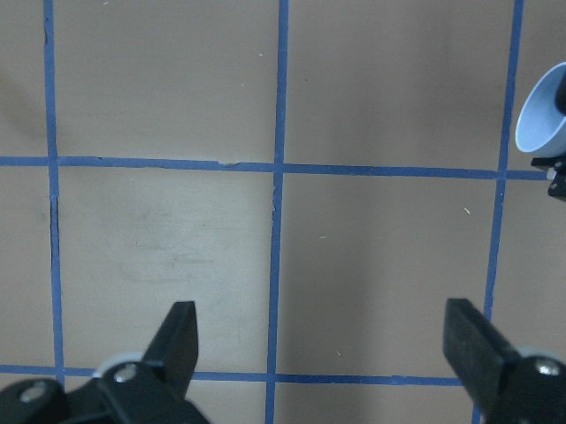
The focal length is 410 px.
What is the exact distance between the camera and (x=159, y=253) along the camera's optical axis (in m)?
0.449

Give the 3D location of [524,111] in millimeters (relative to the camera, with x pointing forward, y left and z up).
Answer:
(360, -210, 88)

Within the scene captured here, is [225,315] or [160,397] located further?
[225,315]

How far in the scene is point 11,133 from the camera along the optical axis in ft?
1.443

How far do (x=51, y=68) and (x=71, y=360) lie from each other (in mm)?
322

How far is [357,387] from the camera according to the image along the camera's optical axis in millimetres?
458

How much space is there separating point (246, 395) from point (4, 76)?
0.436 m

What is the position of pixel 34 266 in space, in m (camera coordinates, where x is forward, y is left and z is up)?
(0.449, 0.278, -0.061)

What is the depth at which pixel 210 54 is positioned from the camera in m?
0.437

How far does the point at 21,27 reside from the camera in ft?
1.417

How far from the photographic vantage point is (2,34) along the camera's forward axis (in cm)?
43.2

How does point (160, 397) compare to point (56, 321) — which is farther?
point (56, 321)

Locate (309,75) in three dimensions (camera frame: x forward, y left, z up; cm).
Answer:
(43.9, -2.4, 14.6)

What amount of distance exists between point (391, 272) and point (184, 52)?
327 millimetres

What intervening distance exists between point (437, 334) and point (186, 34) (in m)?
0.426

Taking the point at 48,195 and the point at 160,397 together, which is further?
the point at 48,195

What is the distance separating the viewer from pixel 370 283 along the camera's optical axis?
1.482 ft

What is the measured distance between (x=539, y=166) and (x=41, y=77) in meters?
0.498

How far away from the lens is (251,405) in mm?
461

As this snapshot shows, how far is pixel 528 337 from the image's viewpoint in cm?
45.6

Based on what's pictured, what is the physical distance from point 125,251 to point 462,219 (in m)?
0.373
